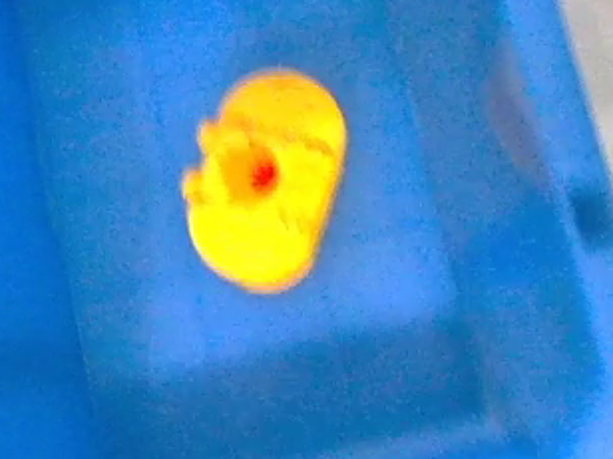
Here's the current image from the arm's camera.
1. Which object, the yellow brick near (x=263, y=179) or pixel (x=534, y=116), has more distance to the camera?
a. pixel (x=534, y=116) b. the yellow brick near (x=263, y=179)
b.
2. Find the depth of pixel (x=560, y=458).
a. 0.109m b. 0.183m
b.
3. Out of pixel (x=172, y=28) and pixel (x=202, y=239), which is closer in?
a. pixel (x=202, y=239) b. pixel (x=172, y=28)
a.
4. Please report the distance between the lens and pixel (x=323, y=259).
a. 0.136m b. 0.260m
b.
5. Pixel (x=448, y=378) — depth?
a. 0.477m b. 0.907m c. 0.251m
c.
6. Estimate depth: pixel (x=80, y=452).
a. 0.114m b. 0.233m c. 0.476m d. 0.973m
b.
7. Between the yellow brick near (x=263, y=179) and pixel (x=534, y=116), what's the distance?
a. 0.164m b. 0.095m
b.
